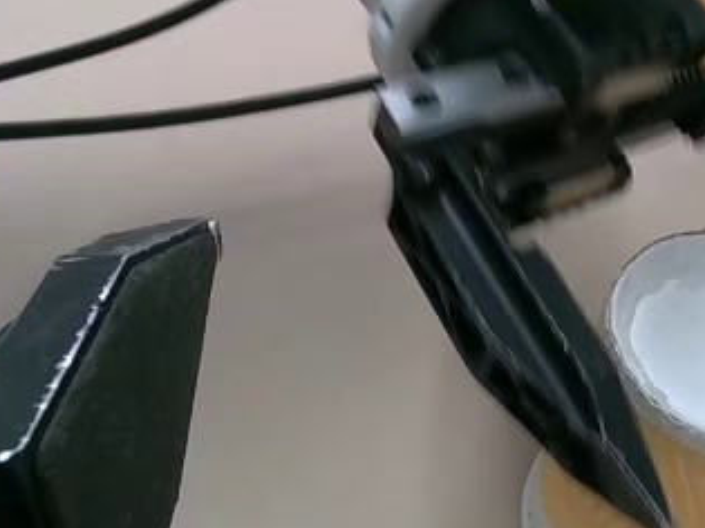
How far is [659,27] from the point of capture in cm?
16.7

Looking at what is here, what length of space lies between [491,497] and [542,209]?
8.3cm

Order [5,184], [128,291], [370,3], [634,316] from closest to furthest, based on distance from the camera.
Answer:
[128,291] → [634,316] → [370,3] → [5,184]

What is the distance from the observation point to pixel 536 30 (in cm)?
16.6

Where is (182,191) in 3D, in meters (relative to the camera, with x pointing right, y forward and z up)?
(-0.059, 0.313, 0.026)

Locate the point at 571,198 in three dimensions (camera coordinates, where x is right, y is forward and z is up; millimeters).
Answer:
(49, 193, 15)

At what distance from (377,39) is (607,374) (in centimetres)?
9.3

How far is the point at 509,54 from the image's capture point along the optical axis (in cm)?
17.2

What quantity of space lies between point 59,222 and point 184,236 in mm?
231

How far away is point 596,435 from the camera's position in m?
0.157

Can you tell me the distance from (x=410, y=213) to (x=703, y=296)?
2.32 inches

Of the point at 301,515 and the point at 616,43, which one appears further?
the point at 301,515

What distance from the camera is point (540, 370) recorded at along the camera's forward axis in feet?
0.524

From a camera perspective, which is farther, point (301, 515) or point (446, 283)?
point (301, 515)

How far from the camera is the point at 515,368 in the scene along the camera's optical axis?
0.160m

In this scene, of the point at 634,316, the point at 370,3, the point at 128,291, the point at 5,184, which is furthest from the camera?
the point at 5,184

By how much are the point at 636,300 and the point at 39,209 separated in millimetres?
223

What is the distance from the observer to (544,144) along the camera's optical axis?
0.176m

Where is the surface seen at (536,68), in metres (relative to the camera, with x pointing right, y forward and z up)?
(0.036, 0.167, 0.038)

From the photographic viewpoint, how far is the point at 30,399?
6.4 centimetres

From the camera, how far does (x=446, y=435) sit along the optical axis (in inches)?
9.59

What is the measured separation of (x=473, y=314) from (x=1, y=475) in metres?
0.114

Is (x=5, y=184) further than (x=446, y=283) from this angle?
Yes
